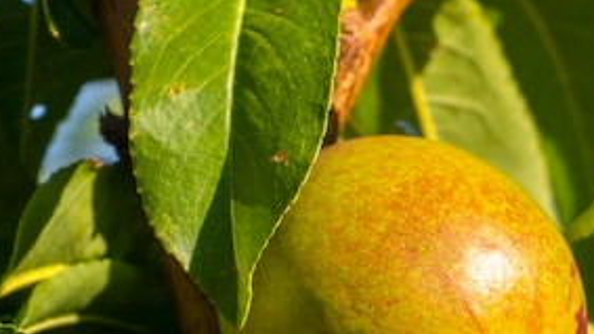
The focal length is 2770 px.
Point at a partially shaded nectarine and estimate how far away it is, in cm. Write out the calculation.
Position in the image: (412, 309)
Opposite edges: (223, 326), (584, 301)
Apparent span = sqrt((584 - 223)^2 + (326 - 301)^2) = 362 px
Real span: about 5.4 cm
Distance = focal length * real span / apparent span = 2770 * 5.4 / 362 = 41.3 cm
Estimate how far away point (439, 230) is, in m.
0.411
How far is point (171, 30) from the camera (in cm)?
41.3
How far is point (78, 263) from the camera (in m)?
0.438
